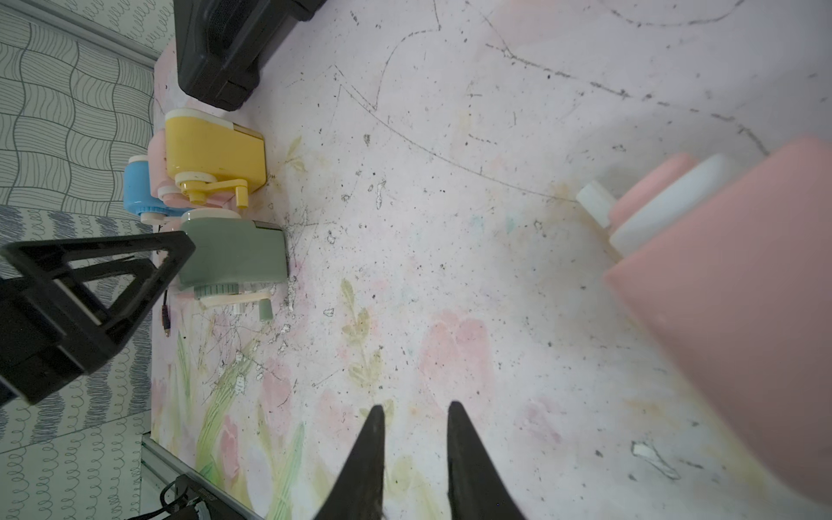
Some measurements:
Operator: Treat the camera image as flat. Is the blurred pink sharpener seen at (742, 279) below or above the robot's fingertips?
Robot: above
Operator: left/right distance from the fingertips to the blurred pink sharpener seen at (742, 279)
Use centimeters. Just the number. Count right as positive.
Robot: 7.6
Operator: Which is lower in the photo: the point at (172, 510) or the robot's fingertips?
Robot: the point at (172, 510)
